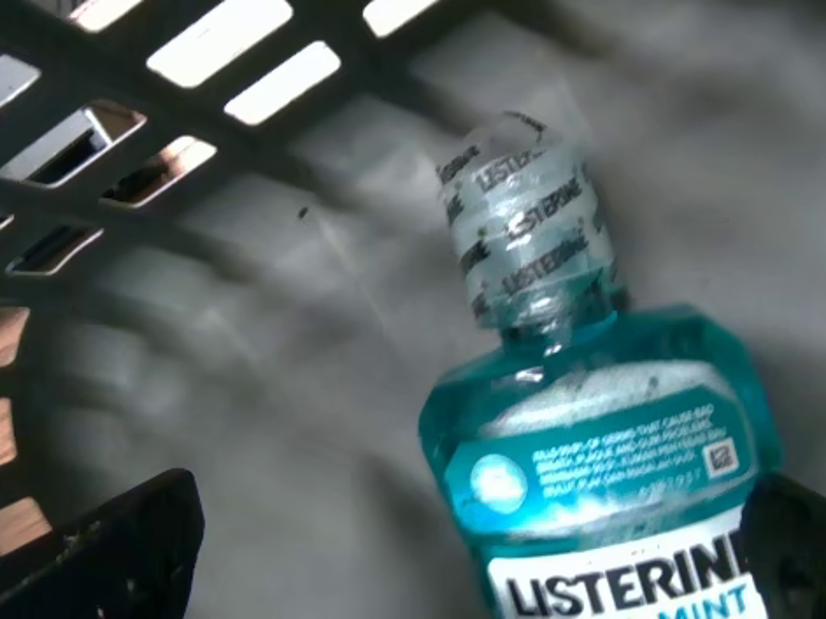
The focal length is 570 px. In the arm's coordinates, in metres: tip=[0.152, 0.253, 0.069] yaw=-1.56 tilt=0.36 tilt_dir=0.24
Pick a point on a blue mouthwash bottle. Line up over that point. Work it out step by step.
Blue mouthwash bottle: pixel (604, 428)
Going straight down, the gripper lands at: (468, 471)
Gap right in the image ≈ 0.025 m
Gap up in the image ≈ 0.010 m
Image right, in the arm's axes = (cos(yaw), sin(yaw)) = (cos(-1.56), sin(-1.56)) = (0.011, -1.000)
Image up, in the arm's axes = (-sin(yaw), cos(yaw)) = (1.000, 0.011)
Move = gap right × image right + gap up × image up = 0.025 × (0.011, -1.000) + 0.010 × (1.000, 0.011) = (0.010, -0.025) m
New position = tip + move = (0.152, 0.253) + (0.010, -0.025) = (0.162, 0.228) m
Distance to move = √(0.010² + (-0.025)²) = 0.027 m
Lined up to begin with (within 0.02 m)? 0.027 ≥ 0.02, so no
